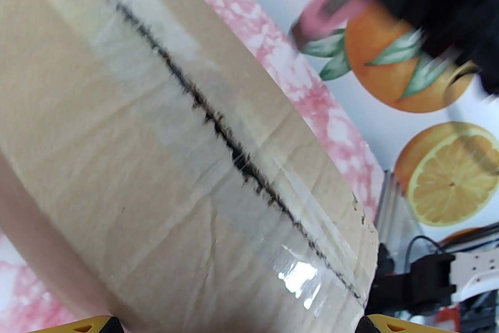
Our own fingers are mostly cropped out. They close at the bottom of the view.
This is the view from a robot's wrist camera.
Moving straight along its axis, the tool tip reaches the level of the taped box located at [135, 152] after 3.0 centimeters.
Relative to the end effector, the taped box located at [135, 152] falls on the left.
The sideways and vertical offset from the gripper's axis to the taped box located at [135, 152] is 2.7 centimeters to the left and 4.8 centimeters up.
